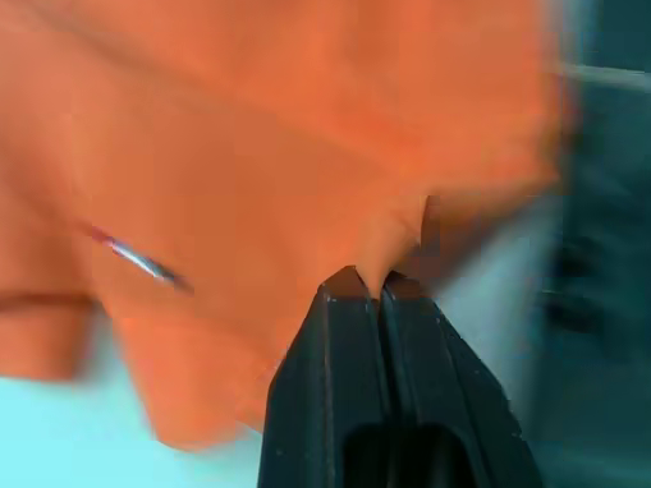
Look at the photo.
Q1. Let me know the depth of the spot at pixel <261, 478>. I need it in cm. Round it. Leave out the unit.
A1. 6

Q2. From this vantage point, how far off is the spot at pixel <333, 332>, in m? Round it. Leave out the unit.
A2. 0.07

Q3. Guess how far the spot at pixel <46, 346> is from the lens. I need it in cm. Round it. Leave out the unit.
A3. 16

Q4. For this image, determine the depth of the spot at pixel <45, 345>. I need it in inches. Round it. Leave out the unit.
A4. 6

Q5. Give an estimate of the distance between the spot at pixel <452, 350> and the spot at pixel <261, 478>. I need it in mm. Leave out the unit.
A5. 31

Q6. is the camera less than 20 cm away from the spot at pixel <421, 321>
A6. Yes

